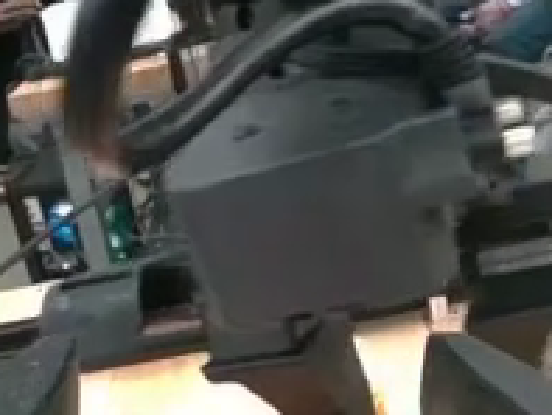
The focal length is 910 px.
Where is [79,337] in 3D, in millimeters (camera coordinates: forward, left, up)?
(236, 52, -35)

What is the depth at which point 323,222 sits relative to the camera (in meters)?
0.165

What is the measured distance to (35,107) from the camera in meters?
1.824

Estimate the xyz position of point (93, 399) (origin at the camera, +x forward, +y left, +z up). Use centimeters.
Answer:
(61.3, 12.6, -13.2)

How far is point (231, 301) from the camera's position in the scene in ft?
0.553

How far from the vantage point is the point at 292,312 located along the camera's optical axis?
0.556 feet

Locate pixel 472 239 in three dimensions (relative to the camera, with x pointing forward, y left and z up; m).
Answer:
(0.233, -0.048, -0.008)

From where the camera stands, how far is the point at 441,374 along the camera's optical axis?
0.341 feet

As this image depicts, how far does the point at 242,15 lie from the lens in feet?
0.733

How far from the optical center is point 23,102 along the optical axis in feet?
5.990

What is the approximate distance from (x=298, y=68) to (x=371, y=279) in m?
0.052

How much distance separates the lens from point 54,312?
240 mm

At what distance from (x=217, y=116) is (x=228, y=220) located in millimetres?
29

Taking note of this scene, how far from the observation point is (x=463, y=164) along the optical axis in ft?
0.531
